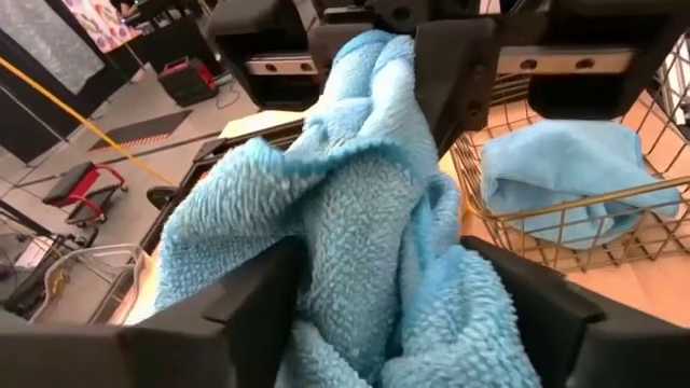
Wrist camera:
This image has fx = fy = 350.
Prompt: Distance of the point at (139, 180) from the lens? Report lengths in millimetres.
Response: Roughly 2700 mm

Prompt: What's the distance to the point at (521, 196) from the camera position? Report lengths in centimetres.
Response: Roughly 30 cm

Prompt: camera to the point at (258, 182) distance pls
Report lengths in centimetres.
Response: Roughly 9 cm

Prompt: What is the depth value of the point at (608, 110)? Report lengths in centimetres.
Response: Roughly 15 cm

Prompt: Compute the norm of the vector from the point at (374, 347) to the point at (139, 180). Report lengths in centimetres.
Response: Roughly 308 cm

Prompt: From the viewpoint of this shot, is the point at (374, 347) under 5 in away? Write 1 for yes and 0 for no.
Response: 1

